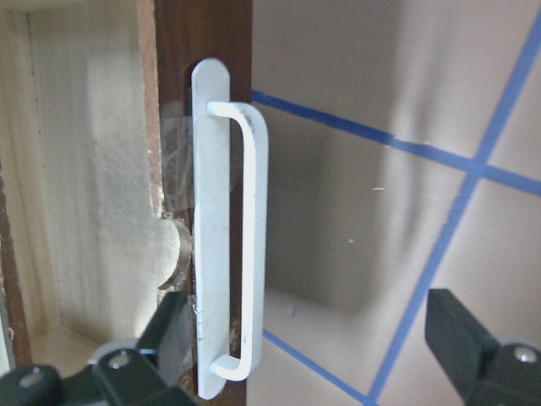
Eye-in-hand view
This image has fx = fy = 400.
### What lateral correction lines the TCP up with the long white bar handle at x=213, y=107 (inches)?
1.7 in left

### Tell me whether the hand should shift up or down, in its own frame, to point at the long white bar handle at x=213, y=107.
up

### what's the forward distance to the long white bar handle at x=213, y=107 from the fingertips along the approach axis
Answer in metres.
0.045 m

